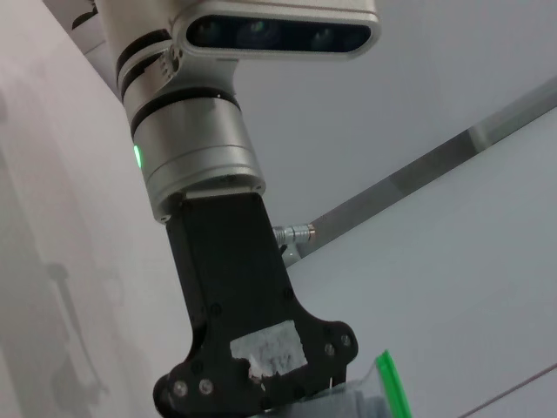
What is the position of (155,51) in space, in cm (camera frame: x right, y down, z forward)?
(-5.3, -6.5, 21.9)

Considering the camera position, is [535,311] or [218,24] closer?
[218,24]

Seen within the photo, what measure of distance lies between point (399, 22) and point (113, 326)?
2.084 ft

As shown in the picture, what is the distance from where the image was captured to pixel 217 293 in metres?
0.20

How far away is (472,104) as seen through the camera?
2.874 feet

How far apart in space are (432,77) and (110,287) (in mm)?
663

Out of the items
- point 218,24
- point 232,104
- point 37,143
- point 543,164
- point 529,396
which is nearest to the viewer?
point 218,24

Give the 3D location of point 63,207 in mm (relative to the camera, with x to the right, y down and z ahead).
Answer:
(-133, -2, 320)

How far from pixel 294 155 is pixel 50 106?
50.1 cm

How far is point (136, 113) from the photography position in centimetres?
21.9

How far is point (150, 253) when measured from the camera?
1.377 ft

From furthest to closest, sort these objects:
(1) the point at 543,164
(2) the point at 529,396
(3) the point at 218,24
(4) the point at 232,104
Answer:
1. (1) the point at 543,164
2. (2) the point at 529,396
3. (4) the point at 232,104
4. (3) the point at 218,24

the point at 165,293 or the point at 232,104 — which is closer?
the point at 232,104

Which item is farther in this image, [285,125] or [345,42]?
[285,125]

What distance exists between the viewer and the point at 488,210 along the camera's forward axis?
82.8cm

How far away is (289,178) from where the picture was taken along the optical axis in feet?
2.88

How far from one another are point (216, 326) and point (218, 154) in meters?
0.07

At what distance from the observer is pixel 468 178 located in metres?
0.90

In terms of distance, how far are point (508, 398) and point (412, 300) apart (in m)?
0.19

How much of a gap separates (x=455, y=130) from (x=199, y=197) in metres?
0.77

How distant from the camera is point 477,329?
27.69 inches

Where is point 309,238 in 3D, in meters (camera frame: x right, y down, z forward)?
(0.012, 0.013, 0.244)

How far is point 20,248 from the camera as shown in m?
0.25
